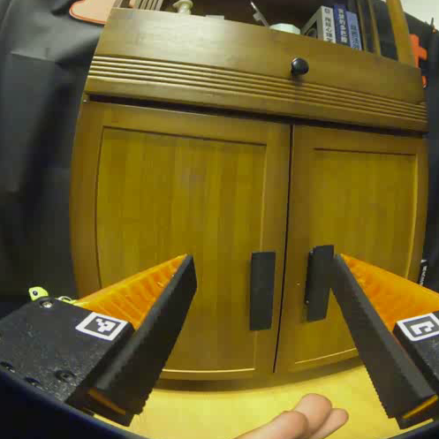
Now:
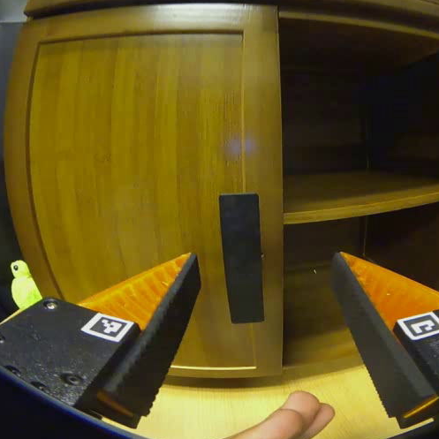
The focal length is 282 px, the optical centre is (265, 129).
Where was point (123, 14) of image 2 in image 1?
[178, 117]
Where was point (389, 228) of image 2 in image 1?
hidden
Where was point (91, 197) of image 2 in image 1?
[152, 252]
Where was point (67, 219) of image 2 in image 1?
[128, 267]
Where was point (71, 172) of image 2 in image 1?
[136, 234]
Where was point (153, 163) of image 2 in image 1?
[201, 231]
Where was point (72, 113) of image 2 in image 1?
[139, 192]
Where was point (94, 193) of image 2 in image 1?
[154, 249]
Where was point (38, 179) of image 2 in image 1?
[103, 237]
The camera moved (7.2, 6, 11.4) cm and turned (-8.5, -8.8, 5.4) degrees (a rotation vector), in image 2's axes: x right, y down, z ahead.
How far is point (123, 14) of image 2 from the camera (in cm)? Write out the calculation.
Match in image 1: (178, 117)
Lens distortion: too large to triangulate
Depth ≈ 20.4 cm
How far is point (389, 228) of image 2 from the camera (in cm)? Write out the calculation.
Match in image 1: hidden, so can't triangulate
Depth ≈ 50.1 cm
